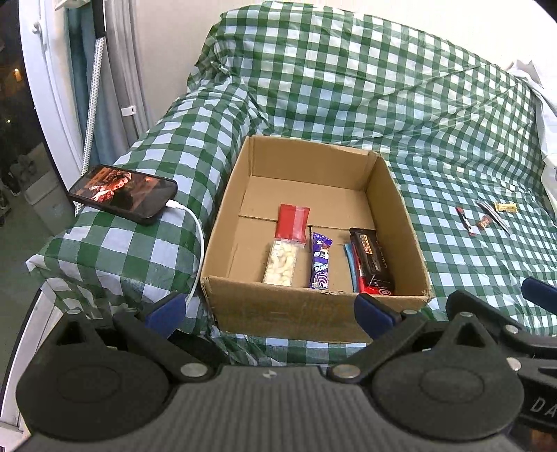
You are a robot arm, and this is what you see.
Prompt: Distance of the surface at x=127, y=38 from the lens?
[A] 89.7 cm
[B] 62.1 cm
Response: [B]

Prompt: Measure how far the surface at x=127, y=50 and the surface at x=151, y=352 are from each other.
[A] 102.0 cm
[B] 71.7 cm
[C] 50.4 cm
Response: [A]

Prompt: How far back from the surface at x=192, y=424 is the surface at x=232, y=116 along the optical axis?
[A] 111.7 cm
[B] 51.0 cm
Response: [B]

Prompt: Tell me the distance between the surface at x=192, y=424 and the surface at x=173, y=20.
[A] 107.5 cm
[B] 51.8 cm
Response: [A]

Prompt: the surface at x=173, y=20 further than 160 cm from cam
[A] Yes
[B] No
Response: [B]

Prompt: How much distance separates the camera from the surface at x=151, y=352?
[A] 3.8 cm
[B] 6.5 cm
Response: [B]

